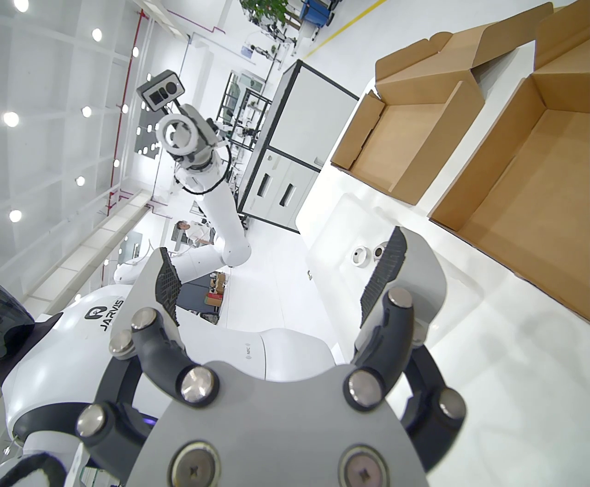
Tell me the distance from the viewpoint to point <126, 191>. Approx. 5.93 m.
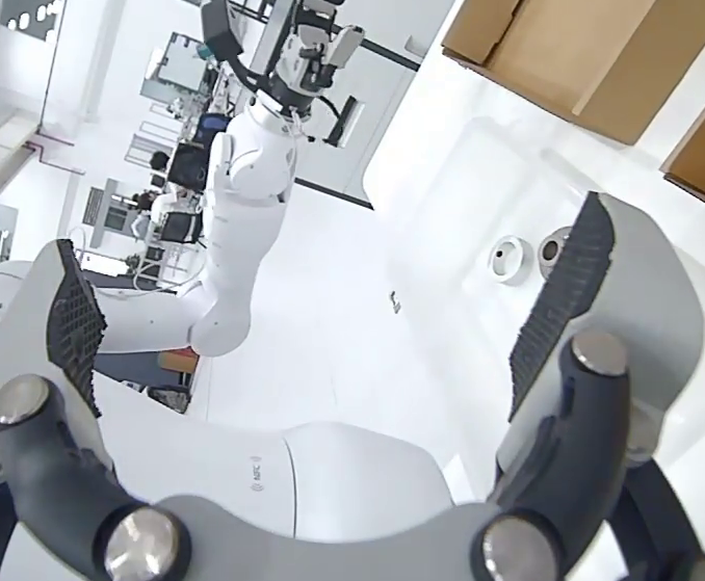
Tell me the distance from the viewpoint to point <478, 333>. Approx. 0.55 m.
